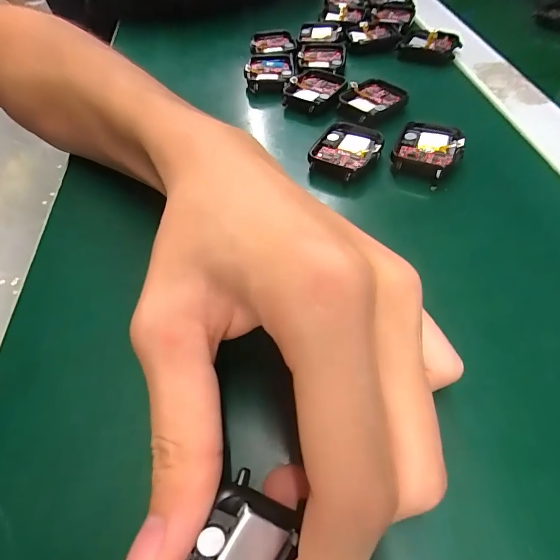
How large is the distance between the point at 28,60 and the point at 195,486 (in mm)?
253

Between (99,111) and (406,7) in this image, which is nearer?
(99,111)

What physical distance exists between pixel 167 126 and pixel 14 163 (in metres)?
1.803

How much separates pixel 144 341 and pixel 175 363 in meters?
0.011

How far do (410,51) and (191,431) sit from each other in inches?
13.11

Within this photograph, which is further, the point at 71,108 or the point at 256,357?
the point at 71,108

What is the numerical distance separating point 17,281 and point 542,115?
133.2 cm

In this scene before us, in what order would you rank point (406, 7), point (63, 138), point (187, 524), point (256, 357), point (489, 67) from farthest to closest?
point (406, 7), point (489, 67), point (63, 138), point (256, 357), point (187, 524)

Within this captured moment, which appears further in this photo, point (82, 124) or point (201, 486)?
point (82, 124)

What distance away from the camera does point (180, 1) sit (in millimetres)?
358

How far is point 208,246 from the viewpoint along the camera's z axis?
0.106 metres

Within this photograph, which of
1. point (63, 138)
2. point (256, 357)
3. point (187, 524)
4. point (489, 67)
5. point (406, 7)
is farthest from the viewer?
point (406, 7)

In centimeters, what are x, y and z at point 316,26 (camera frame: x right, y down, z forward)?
(3.3, -22.5, 32.3)

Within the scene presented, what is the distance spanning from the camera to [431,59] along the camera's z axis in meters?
0.298

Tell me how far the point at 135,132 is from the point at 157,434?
12.5cm

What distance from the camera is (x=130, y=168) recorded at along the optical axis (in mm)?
183

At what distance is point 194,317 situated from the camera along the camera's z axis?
0.348 ft

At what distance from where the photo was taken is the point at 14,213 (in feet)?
4.678

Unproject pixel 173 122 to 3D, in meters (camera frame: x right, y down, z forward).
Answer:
(-0.044, -0.065, 0.150)

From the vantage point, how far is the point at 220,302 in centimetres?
10.7

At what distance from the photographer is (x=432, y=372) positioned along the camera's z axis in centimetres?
12.6

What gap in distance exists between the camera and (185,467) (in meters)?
0.093

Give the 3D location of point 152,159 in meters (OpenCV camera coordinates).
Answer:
(-0.054, -0.051, 0.153)
